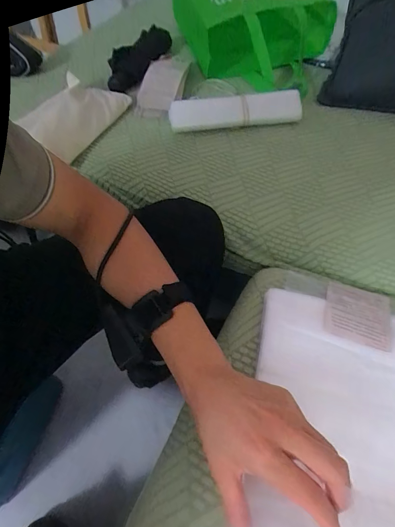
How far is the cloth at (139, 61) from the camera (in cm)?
73.7
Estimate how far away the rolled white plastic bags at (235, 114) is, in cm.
61.8
